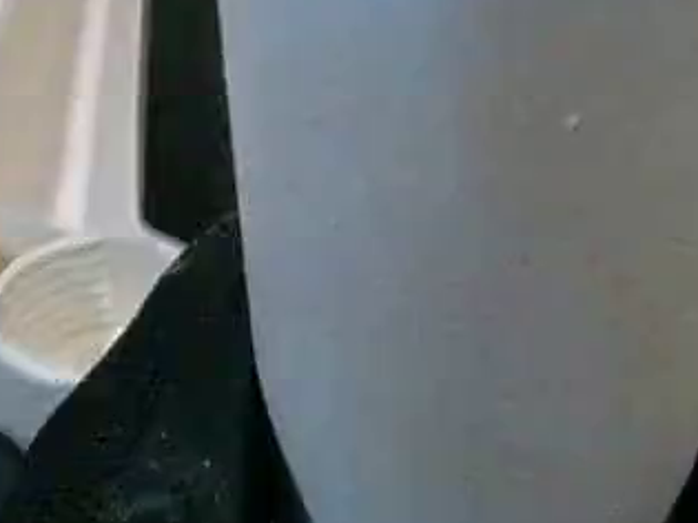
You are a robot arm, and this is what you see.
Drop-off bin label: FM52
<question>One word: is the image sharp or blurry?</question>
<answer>Blurry</answer>
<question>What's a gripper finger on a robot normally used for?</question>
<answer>It's used to grasp and hold objects.</answer>
<question>Depth to the point located at 526,78, please.</question>
<answer>Approximately 0.048 metres.</answer>
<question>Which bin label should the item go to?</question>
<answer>Bin FM52</answer>
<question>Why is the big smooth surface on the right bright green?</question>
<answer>It isn't green, it's pale grey.</answer>
